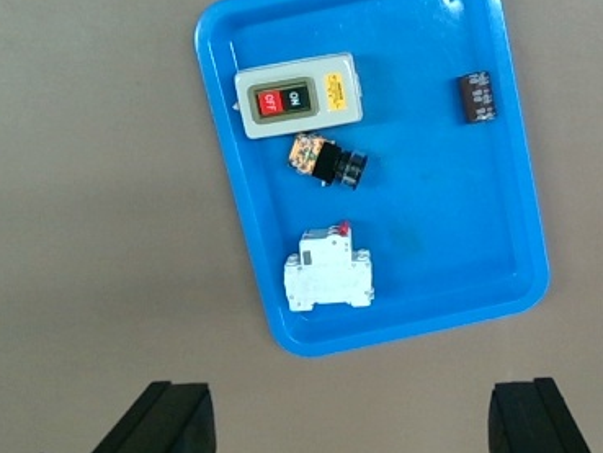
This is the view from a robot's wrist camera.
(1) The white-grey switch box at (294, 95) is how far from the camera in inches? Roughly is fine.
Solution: The white-grey switch box at (294, 95) sits 21 inches from the camera.
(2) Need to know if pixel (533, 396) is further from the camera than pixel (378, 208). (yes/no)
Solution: no
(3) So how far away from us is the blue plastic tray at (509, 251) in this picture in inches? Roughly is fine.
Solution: Measured from the camera, the blue plastic tray at (509, 251) is 23 inches away.
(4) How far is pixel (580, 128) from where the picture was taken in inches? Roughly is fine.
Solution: Pixel (580, 128) appears at a camera distance of 22 inches.
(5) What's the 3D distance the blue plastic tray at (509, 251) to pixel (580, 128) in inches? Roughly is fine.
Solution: The distance of the blue plastic tray at (509, 251) from pixel (580, 128) is about 5 inches.
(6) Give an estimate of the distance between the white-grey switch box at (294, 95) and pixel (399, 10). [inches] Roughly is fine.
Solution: The white-grey switch box at (294, 95) and pixel (399, 10) sit about 5 inches from each other.
